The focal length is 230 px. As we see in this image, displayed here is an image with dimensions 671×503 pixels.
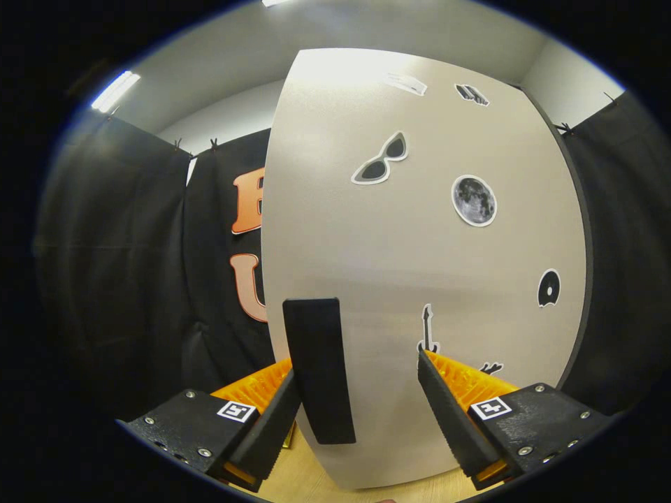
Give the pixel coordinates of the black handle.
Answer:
[319, 370]

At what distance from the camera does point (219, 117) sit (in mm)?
1083

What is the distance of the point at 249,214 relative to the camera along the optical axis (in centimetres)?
85.4

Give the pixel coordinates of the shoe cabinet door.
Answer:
(416, 230)

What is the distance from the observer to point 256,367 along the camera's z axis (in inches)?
32.34

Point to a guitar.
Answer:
(428, 328)

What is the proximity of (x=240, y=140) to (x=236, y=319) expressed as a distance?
3.143 ft

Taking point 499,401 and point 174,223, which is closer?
point 499,401

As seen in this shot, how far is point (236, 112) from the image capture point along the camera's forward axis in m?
1.06

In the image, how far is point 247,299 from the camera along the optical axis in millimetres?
824

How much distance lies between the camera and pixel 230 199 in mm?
893

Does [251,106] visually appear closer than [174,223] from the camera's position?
No

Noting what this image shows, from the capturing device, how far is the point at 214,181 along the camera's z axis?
0.94 meters

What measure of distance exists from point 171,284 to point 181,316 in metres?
0.15

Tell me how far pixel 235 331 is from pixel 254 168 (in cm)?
78.3

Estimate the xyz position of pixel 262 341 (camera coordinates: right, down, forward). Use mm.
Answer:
(-299, 401, 808)

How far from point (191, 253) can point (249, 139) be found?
0.66 metres

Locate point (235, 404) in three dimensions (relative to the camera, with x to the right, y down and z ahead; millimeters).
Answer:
(-47, 74, 70)

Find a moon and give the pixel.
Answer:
(474,200)

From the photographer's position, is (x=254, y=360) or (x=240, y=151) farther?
(x=240, y=151)

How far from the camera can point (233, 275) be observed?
849 mm
